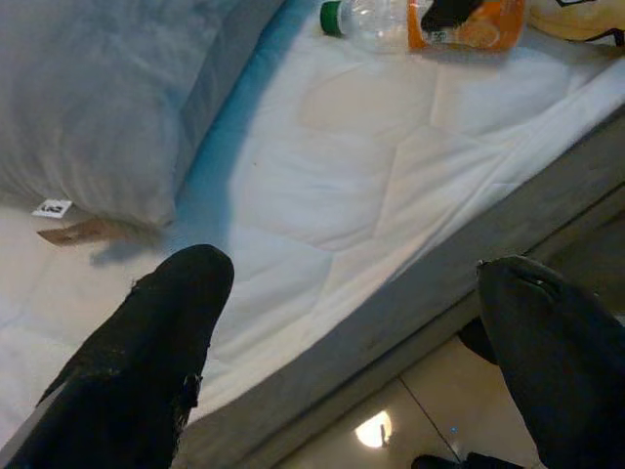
1. At which pixel can you see the bottle, and how far away, in cm?
(x=430, y=21), 35.5 cm
2. When you look at this picture and think about how far things are from the camera, which would you say is nearer, the spot at pixel (x=603, y=418) or the spot at pixel (x=52, y=344)?
the spot at pixel (x=603, y=418)
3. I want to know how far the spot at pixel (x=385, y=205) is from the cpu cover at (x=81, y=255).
I'd need a view that shows the cpu cover, and this one doesn't.
